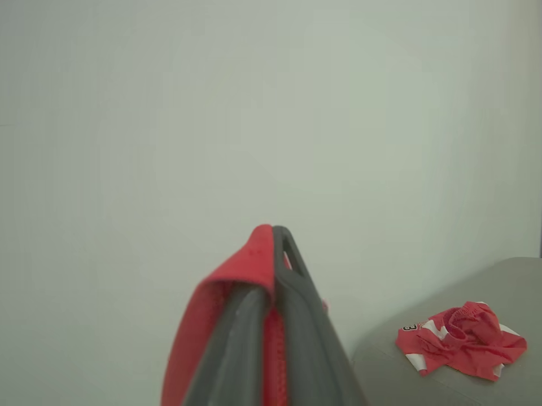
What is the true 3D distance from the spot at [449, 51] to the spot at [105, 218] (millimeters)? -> 1071
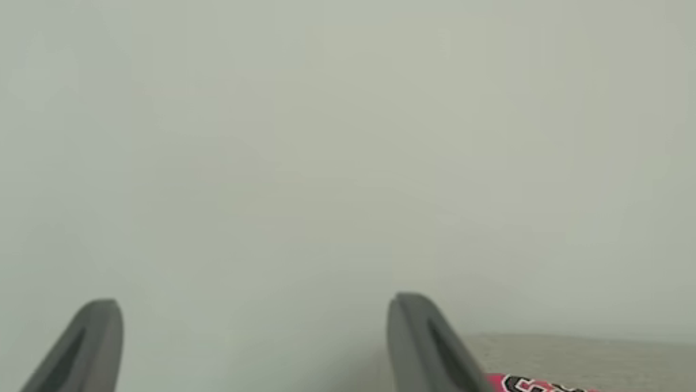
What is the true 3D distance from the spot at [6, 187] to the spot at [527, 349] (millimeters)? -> 335
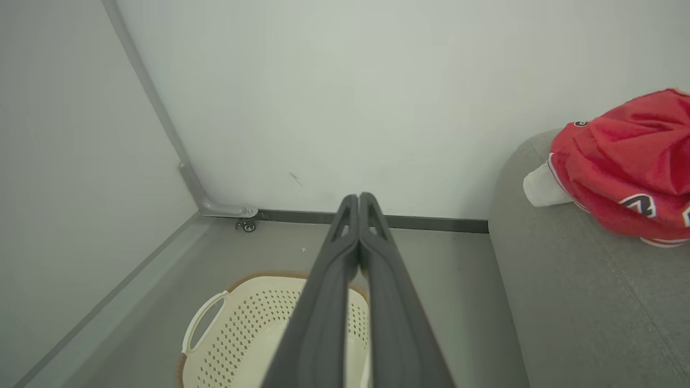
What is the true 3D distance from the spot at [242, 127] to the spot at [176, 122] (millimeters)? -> 212
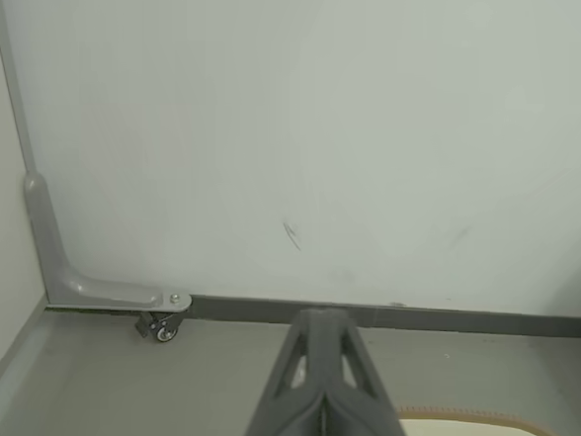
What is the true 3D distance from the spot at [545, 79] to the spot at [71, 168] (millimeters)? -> 609
